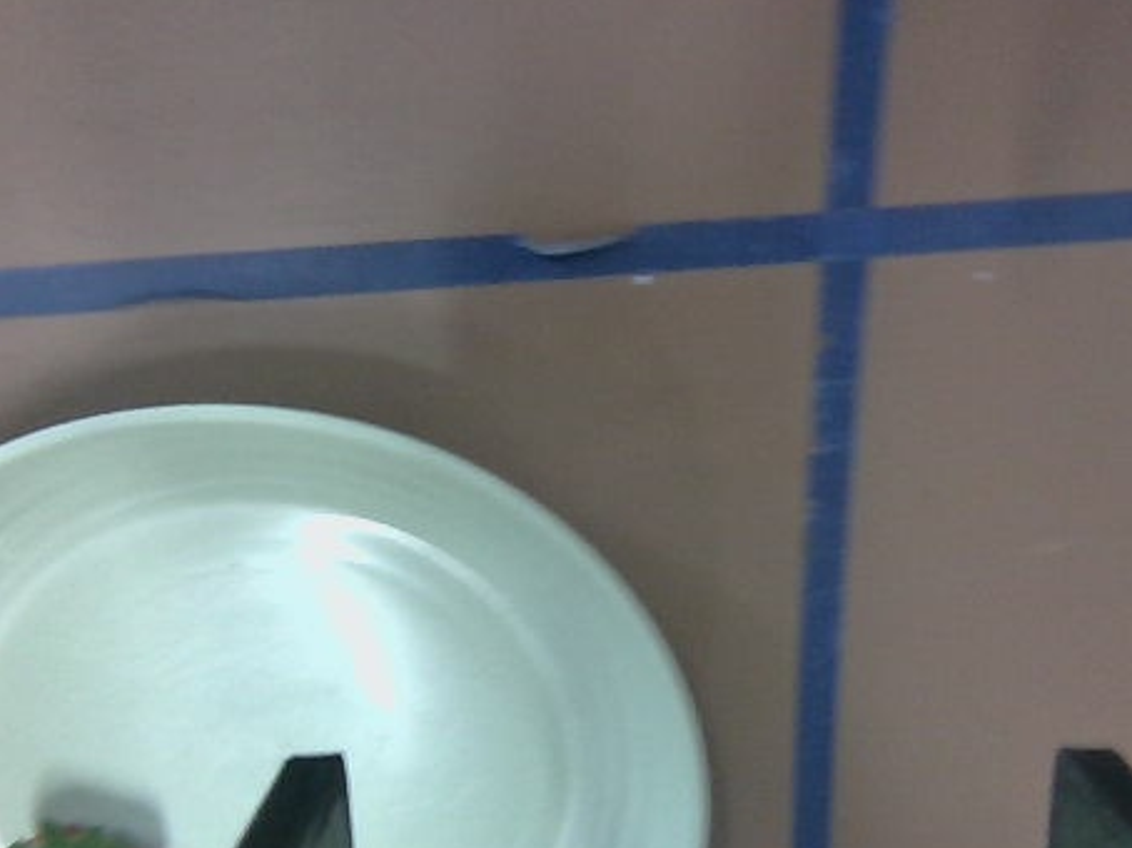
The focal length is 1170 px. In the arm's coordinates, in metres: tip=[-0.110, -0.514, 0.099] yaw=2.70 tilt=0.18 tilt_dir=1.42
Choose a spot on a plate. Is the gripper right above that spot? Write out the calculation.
Plate: at (140, 604)
Spot straight below the gripper: (651, 510)
Offset right in the image ≈ -0.108 m
Offset up in the image ≈ -0.015 m
Image right, in the arm's axes = (cos(yaw), sin(yaw)) = (cos(2.70), sin(2.70)) = (-0.904, 0.427)
Image up, in the arm's axes = (-sin(yaw), cos(yaw)) = (-0.427, -0.904)
Move = offset right · image right + offset up · image up = -0.108 · (-0.904, 0.427) + (-0.015) · (-0.427, -0.904) = (0.104, -0.033) m
Target = tip + move = (-0.110, -0.514) + (0.104, -0.033) = (-0.006, -0.547) m
Distance to move = √(0.104² + (-0.033)²) = 0.109 m
Lined up (within 0.02 m)? 0.109 ≥ 0.02, so no
